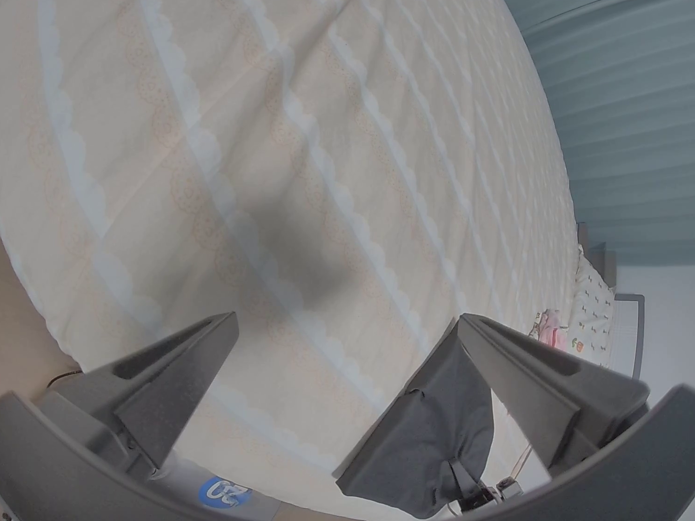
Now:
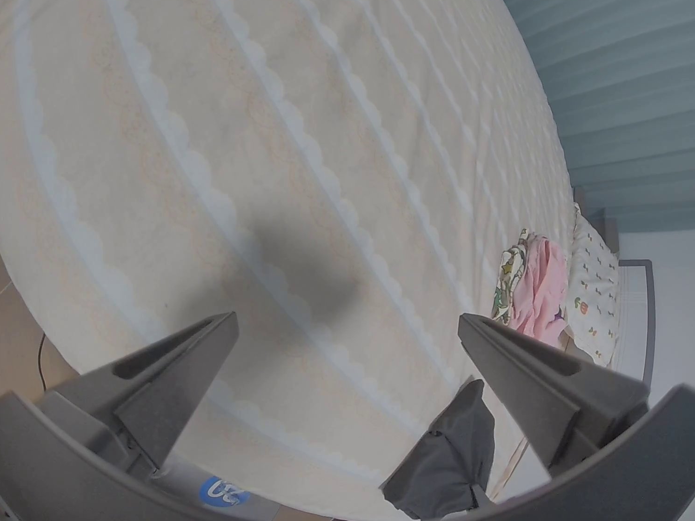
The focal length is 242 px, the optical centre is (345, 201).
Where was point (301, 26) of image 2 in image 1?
[436, 275]
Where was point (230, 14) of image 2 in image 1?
[398, 295]
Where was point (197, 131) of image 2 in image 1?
[391, 391]
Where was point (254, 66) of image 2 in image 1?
[415, 332]
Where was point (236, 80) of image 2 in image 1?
[407, 348]
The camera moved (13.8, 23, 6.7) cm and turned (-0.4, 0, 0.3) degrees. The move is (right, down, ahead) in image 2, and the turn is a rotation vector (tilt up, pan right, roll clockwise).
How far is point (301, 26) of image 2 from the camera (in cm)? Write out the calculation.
Same point in image 1: (436, 275)
Lens distortion: too large to triangulate
Depth ~ 18.0 cm
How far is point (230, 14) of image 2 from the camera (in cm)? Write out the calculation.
Same point in image 1: (398, 295)
Lens distortion: too large to triangulate
Depth ~ 14.6 cm
